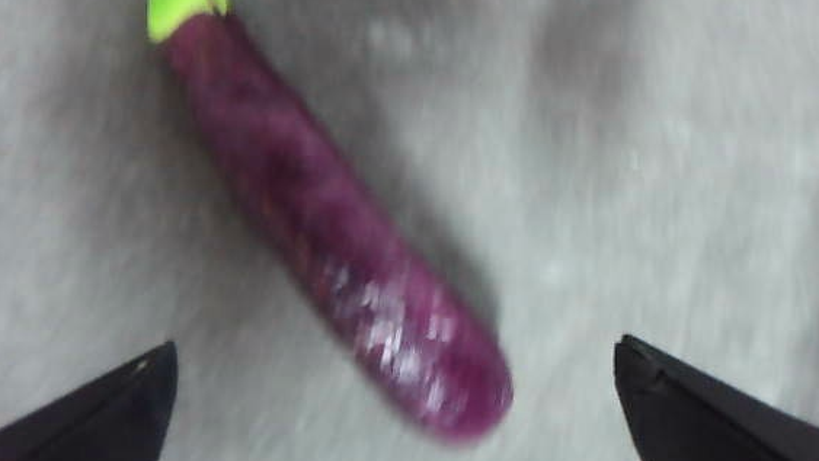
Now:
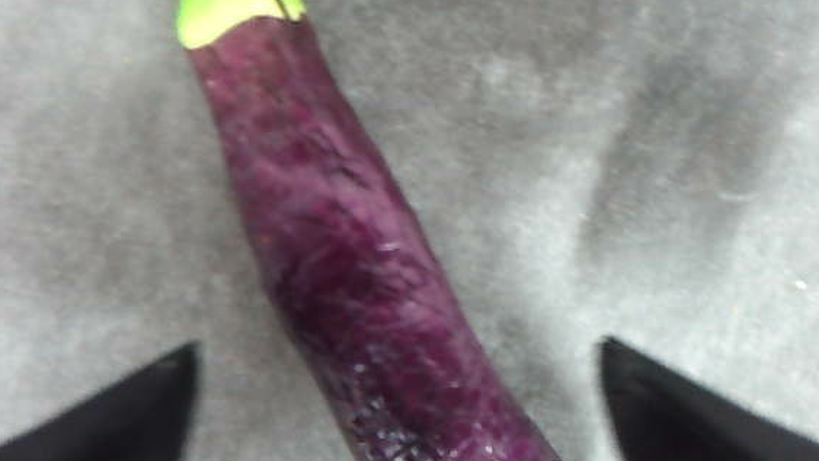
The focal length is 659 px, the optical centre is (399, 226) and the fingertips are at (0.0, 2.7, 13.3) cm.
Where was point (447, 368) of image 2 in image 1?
[359, 231]
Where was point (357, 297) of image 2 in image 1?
[290, 186]
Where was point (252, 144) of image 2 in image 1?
[206, 97]
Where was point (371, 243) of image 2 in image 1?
[295, 150]
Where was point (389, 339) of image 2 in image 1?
[315, 210]
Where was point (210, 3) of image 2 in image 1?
[166, 9]
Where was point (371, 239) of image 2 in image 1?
[295, 147]
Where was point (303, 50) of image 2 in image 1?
[232, 30]
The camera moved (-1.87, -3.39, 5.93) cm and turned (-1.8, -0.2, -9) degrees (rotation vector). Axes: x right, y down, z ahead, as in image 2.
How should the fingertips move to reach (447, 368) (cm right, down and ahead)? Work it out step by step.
In image 1: (359, 231)
Lens distortion: small
Corrected for the turn = (359, 231) rotated by (1.8, 0.2, 9) degrees = (363, 204)
Shift in y = 204 - 368 = -164 px
Pixels from centre = 204 - 226 = -22 px
Depth = (focal length × move down - pixels from centre × move ahead) / shift = (659 × (-3.39) - (-22) × 5.93) / (-164) = (-2234.01 - (-130.46)) / (-164) = -2103.55 / (-164) = 12.8 cm
Right of the camera = (x - centre x) × depth / focal length = (447 - 399) × 12.8 / 659 = 0.9 cm
Down from the camera = (y - centre y) × depth / focal length = (368 - 226) × 12.8 / 659 = 2.8 cm
Offset = (right, down, depth) - fingertips = (0.9, 2.8, 12.8) - (0.0, 2.7, 13.3) = (0.9, 0.1, -0.5) cm
Would the fingertips close on that exact spot? yes
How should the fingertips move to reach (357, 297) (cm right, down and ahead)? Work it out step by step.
In image 1: (290, 186)
Lens distortion: small
Corrected for the turn = (290, 186) rotated by (1.8, 0.2, 9) degrees = (301, 149)
Shift in y = 149 - 297 = -148 px
Pixels from centre = 149 - 226 = -77 px
Depth = (focal length × move down - pixels from centre × move ahead) / shift = (659 × (-3.39) - (-77) × 5.93) / (-148) = (-2234.01 - (-456.61)) / (-148) = -1777.4 / (-148) = 12.0 cm
Right of the camera = (x - centre x) × depth / focal length = (357 - 399) × 12.0 / 659 = -0.8 cm
Down from the camera = (y - centre y) × depth / focal length = (297 - 226) × 12.0 / 659 = 1.3 cm
Offset = (right, down, depth) - fingertips = (-0.8, 1.3, 12.0) - (0.0, 2.7, 13.3) = (-0.8, -1.4, -1.3) cm
Would the fingertips close on that exact spot? maybe
